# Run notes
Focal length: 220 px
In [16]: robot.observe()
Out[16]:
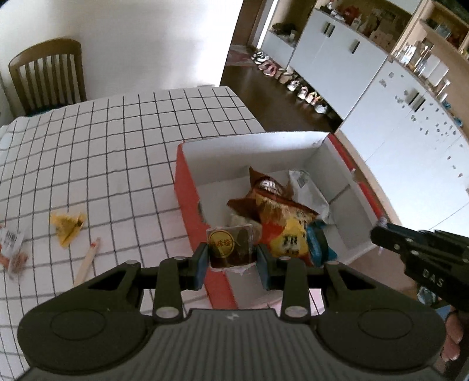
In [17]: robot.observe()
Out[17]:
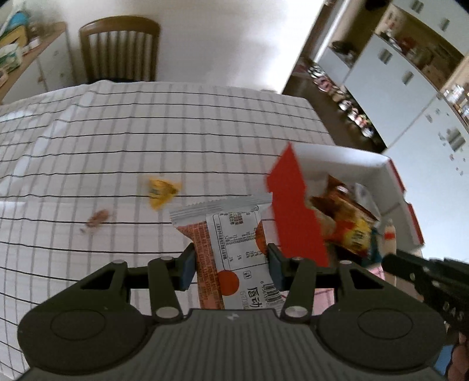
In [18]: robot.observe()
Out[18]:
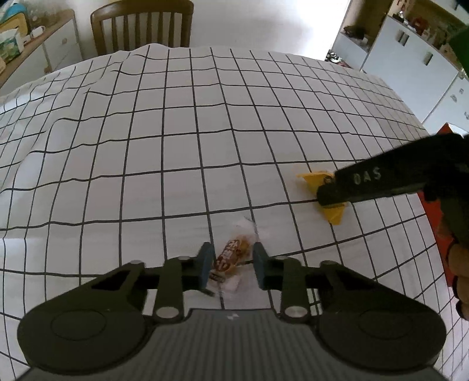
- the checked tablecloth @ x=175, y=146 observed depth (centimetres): 21.3
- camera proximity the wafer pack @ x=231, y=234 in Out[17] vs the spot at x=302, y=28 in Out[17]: wafer pack @ x=231, y=234 in Out[17]
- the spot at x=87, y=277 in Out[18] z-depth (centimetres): 13.8
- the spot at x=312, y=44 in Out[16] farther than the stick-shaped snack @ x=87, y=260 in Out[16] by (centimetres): 148.9
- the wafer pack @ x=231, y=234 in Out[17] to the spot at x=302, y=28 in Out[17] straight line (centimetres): 124.2
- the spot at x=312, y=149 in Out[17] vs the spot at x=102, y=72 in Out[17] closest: spot at x=312, y=149 in Out[17]
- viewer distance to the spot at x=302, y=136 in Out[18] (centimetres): 24.8
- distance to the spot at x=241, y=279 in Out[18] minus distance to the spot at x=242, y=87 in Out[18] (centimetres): -11.9
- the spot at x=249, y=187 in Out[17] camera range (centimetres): 39.3
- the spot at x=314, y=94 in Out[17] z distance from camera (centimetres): 210.8
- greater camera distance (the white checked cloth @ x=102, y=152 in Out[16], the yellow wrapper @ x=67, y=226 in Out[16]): white checked cloth
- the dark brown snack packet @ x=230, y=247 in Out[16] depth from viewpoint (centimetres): 13.6
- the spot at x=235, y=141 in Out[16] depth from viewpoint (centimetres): 30.6
